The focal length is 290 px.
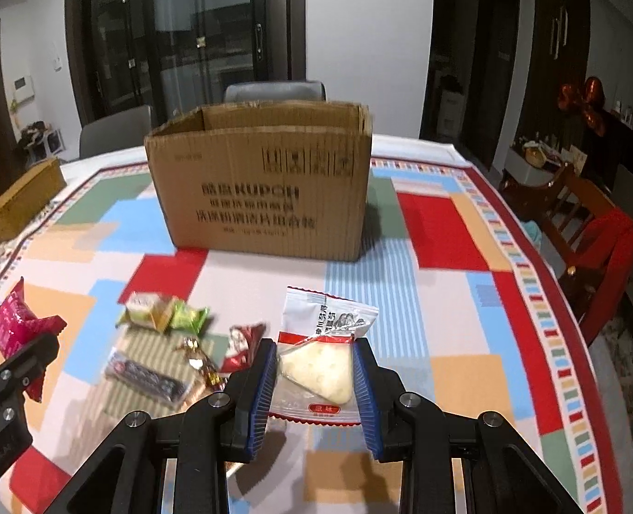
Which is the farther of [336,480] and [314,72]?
[314,72]

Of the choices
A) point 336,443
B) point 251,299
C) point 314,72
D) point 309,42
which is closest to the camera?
point 336,443

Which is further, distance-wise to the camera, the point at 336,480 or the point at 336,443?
the point at 336,443

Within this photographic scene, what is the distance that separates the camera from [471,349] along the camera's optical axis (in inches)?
9.30

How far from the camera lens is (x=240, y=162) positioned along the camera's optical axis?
0.815ft

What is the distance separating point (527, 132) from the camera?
5.801 ft

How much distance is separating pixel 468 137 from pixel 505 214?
3.163 metres

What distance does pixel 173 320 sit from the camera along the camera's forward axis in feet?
0.828

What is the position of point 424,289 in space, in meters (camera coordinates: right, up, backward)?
(0.116, -0.034, -0.293)

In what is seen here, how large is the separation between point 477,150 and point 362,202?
3.157 m

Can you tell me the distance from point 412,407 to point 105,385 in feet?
0.896

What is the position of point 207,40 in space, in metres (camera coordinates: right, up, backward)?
(-0.577, 1.181, -1.131)

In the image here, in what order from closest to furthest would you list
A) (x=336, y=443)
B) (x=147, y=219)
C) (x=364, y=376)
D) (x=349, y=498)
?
(x=364, y=376) < (x=349, y=498) < (x=336, y=443) < (x=147, y=219)

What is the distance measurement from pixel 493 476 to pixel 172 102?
1.905m

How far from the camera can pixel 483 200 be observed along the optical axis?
0.448 metres

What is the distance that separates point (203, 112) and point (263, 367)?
382 mm

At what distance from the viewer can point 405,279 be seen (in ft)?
0.997

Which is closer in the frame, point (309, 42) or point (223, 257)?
point (223, 257)

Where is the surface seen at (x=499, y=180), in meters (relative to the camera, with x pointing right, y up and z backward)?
(1.671, 0.724, -2.169)

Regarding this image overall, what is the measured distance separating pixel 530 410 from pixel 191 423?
0.277m

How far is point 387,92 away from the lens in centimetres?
120.1

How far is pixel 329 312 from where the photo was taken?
0.123m

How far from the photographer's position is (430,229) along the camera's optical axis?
373 mm
